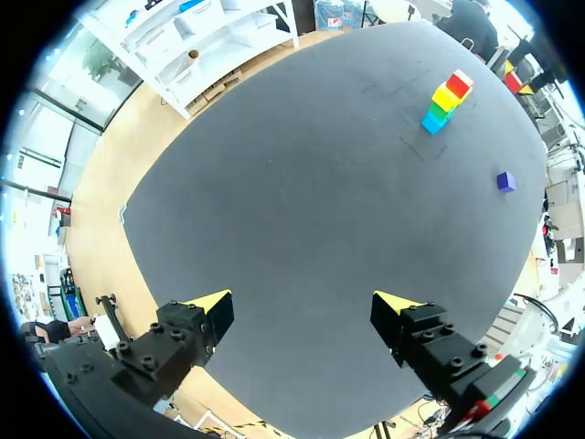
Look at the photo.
Input: How far does the spot at pixel <377, 81> lie from the point of view of this shot?
A. 6.6cm B. 26.2cm C. 16.6cm D. 10.5cm
Output: B
Input: Distance between the spot at pixel <387, 203> and the spot at pixel <247, 205> please
A. 36.0cm B. 67.7cm C. 127.3cm D. 19.1cm
Output: D
Input: Find the distance between the spot at pixel <295, 181> and the camera.
A. 51.5cm B. 25.6cm
Output: B
